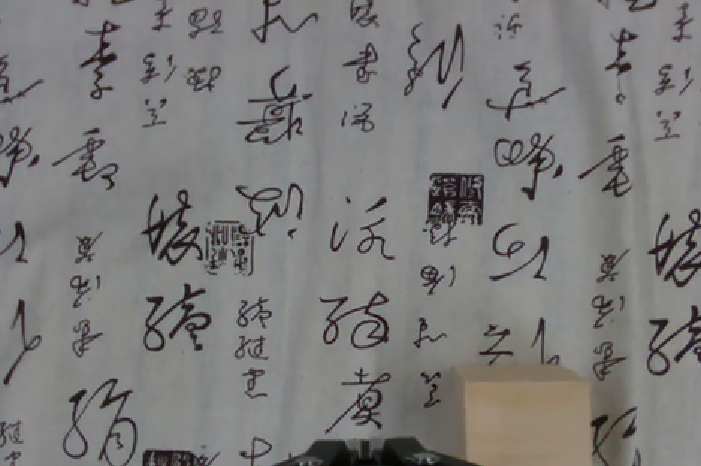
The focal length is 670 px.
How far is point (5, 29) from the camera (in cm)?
39.0
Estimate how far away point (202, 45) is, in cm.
38.7
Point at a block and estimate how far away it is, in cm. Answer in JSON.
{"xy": [522, 402], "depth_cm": 32.9}
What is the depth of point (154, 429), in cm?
39.3
